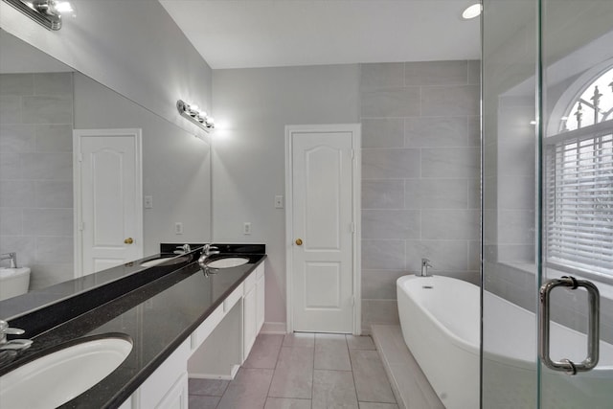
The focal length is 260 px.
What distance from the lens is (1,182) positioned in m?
0.87

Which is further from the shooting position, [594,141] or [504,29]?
[504,29]

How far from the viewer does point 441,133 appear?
8.60ft

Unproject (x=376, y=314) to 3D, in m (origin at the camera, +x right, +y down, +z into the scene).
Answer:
(0.72, 1.13, 2.64)

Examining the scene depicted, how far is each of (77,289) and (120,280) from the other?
0.25m

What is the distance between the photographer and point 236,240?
107 inches

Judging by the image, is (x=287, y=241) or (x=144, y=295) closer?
(x=144, y=295)

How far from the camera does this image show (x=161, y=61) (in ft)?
6.18

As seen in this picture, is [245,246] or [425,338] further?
[245,246]

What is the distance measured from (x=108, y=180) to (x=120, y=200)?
0.13 m

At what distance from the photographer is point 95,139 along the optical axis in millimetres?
1239

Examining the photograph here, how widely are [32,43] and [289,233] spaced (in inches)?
83.1

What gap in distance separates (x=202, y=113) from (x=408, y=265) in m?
2.51

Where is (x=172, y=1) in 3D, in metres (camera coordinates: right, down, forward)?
(-0.94, -1.42, 1.80)

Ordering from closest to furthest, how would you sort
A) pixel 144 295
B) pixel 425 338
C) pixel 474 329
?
pixel 144 295, pixel 425 338, pixel 474 329

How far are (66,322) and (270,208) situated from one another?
1.80 m

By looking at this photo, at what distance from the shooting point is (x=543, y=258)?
745mm

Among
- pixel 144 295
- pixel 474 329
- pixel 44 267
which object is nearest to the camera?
pixel 44 267

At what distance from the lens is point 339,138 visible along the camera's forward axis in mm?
2662

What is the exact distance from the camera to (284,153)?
2.68 meters

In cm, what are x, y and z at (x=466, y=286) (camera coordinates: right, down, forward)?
(148, 76, 237)

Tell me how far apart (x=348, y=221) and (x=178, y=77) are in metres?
1.99

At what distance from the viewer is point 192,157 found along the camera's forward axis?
2.37 meters
